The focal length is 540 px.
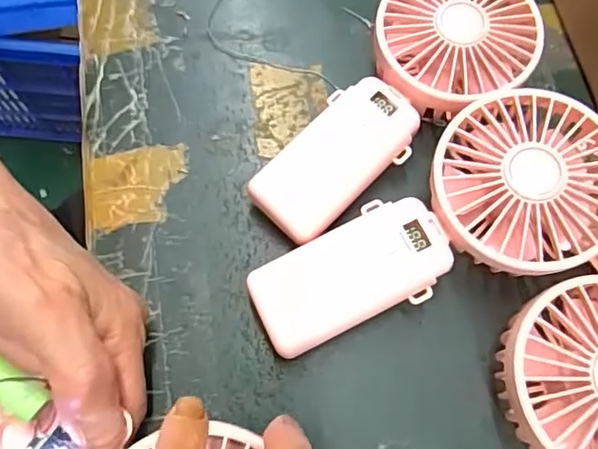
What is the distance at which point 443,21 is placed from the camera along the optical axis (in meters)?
0.281

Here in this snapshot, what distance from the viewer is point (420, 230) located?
0.840 feet

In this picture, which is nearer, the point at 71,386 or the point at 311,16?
the point at 71,386

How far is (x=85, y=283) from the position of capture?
0.219 meters

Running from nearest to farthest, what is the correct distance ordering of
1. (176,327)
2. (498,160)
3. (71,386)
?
(71,386), (498,160), (176,327)

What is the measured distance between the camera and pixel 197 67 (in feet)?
1.056

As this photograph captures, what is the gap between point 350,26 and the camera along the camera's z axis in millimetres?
330

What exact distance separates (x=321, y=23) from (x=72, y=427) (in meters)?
0.256

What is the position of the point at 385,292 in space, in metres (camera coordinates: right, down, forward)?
(0.040, 0.031, 0.249)

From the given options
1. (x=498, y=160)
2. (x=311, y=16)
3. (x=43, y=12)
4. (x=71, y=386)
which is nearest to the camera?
(x=71, y=386)

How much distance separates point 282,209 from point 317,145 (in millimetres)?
38

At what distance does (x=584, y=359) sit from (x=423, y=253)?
0.265ft

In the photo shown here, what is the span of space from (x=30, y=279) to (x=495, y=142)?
8.17 inches

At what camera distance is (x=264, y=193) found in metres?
0.272

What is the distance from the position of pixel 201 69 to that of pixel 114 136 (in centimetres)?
6.5

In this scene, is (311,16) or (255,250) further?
(311,16)

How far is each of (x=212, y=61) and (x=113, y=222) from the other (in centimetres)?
11.2

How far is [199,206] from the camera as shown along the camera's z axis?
0.295m

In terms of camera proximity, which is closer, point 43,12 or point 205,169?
point 205,169

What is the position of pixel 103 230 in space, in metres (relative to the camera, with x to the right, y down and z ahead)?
(-0.103, 0.003, 0.289)

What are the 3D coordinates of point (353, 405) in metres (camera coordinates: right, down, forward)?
(0.027, 0.088, 0.268)

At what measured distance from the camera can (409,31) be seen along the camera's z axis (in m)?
0.283

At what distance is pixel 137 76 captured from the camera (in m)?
0.318
